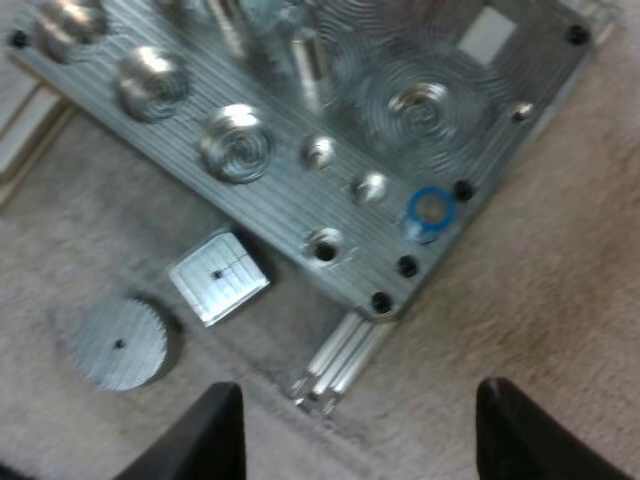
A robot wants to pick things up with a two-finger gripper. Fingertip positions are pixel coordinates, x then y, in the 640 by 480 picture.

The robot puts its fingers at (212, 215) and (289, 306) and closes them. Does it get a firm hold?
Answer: Yes

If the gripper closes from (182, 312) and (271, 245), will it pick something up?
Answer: Yes

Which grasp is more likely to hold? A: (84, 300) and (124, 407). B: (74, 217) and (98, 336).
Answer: A

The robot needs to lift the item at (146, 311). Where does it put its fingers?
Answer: [[126, 280], [142, 404]]

